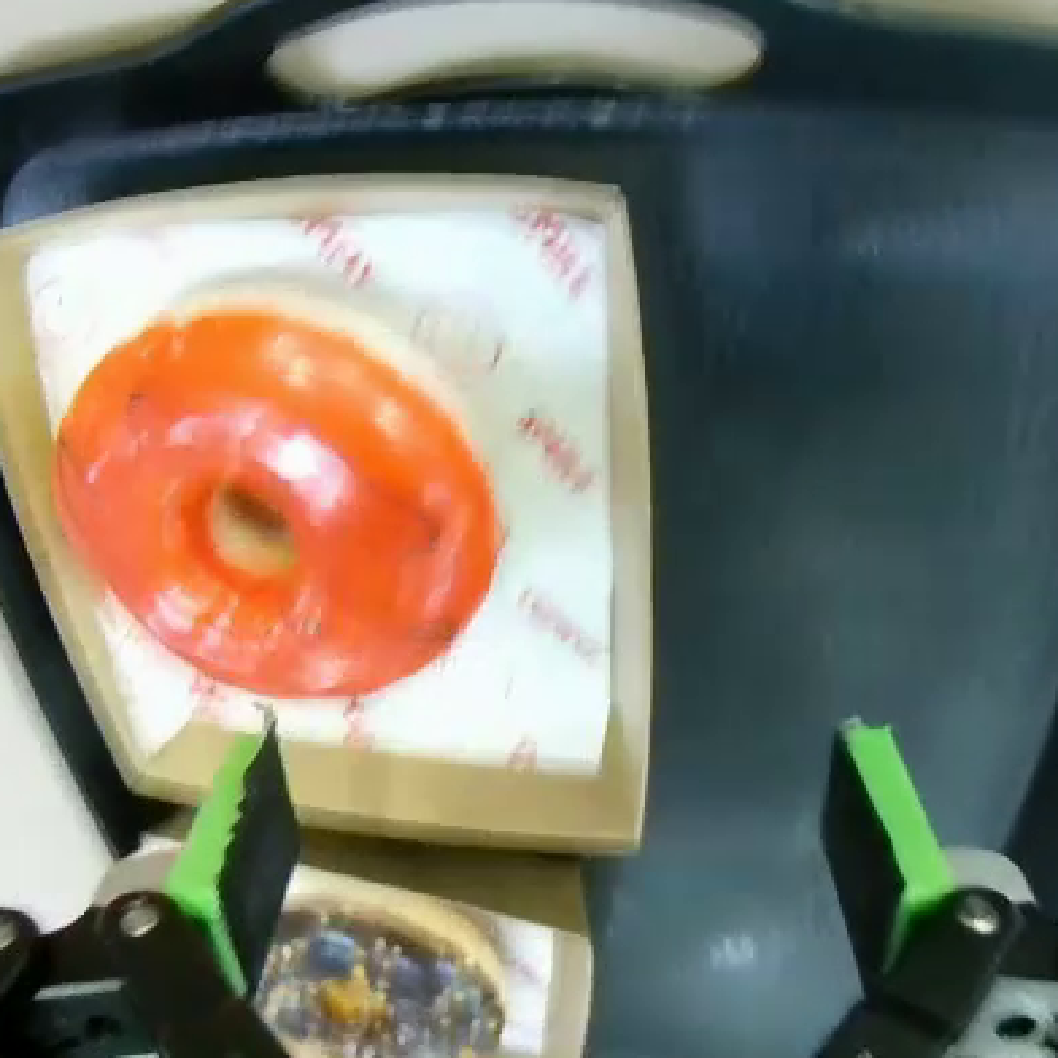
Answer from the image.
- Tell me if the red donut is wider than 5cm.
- Yes
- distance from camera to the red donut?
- 18.0cm
